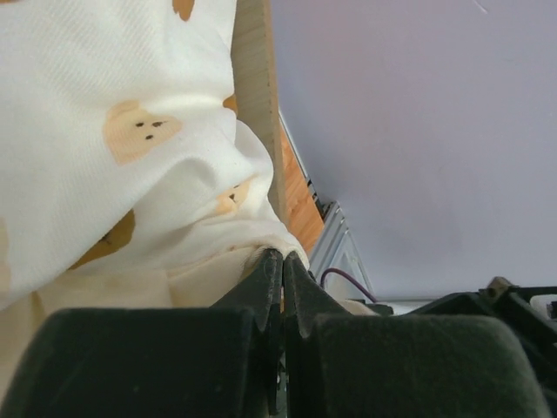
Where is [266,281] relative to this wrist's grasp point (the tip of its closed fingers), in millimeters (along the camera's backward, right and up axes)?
(49, -4, -2)

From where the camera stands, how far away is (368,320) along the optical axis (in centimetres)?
3.4

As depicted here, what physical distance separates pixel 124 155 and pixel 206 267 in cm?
5.1

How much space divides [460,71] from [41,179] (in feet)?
1.950

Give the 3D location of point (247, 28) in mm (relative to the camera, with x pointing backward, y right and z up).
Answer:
(-304, -33, 165)

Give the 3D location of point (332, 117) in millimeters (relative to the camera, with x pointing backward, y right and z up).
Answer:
(-653, 94, 182)

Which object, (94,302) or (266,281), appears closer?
(266,281)

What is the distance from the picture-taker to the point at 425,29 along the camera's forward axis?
0.520 meters

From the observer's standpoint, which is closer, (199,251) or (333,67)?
(199,251)

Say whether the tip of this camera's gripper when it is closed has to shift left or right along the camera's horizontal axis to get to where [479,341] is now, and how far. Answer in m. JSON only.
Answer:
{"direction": "right", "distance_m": 0.020}

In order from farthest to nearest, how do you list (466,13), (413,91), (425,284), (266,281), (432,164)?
(425,284) > (432,164) > (413,91) > (466,13) > (266,281)

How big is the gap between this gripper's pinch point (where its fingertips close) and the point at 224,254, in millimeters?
28

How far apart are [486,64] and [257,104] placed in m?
0.422

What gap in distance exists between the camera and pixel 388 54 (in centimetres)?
55.9

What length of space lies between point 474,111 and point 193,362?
2.102ft

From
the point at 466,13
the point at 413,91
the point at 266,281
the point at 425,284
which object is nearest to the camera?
the point at 266,281

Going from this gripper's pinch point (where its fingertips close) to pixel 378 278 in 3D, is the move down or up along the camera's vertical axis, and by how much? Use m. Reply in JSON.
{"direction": "down", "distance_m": 0.143}

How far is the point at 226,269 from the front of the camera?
0.133 metres

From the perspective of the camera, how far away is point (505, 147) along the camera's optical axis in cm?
56.7

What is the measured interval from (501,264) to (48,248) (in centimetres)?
78.9

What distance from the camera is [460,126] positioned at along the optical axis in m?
0.576

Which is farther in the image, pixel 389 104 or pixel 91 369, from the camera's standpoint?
pixel 389 104

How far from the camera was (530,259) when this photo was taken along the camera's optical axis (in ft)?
2.171

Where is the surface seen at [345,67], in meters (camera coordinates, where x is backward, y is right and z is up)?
(-0.595, 0.109, 0.254)

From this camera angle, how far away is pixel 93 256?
5.05 inches

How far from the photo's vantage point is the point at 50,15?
0.104 metres

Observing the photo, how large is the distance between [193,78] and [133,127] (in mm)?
41
